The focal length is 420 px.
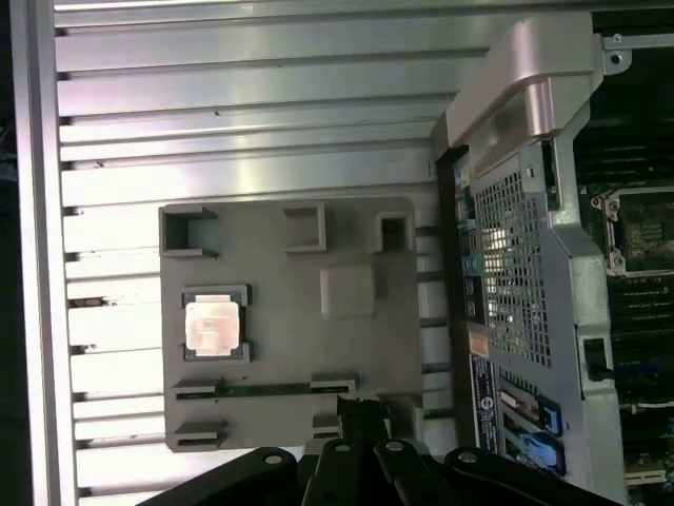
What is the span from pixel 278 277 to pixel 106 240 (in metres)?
0.152

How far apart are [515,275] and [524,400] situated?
0.076 metres

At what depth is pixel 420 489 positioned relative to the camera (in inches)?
3.73

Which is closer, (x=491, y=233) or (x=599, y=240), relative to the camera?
(x=491, y=233)

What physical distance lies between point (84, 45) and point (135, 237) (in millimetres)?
176

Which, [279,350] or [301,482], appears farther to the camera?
[279,350]

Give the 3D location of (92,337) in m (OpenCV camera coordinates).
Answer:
(-0.207, 0.067, 0.353)

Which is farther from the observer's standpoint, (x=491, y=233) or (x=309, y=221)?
(x=309, y=221)

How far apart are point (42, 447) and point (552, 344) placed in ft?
1.304

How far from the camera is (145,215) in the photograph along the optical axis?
1.175ft

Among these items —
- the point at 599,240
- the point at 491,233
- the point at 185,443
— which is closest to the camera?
the point at 491,233

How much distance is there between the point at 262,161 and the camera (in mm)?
363

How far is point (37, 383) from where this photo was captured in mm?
348

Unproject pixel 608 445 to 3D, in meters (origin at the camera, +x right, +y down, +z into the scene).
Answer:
(0.127, 0.087, 0.192)

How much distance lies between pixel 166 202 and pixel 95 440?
213 mm

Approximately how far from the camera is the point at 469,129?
275 millimetres

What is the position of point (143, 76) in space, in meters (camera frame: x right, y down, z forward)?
(-0.168, -0.161, 0.363)

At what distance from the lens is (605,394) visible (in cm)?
19.4

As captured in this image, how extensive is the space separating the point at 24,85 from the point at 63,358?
0.238 m

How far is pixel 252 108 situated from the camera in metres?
0.365

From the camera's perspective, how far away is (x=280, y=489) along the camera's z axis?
10.8 cm

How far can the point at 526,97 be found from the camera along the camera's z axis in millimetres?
211

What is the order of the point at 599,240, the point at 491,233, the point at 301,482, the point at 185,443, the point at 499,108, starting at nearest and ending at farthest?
the point at 301,482 → the point at 499,108 → the point at 491,233 → the point at 185,443 → the point at 599,240
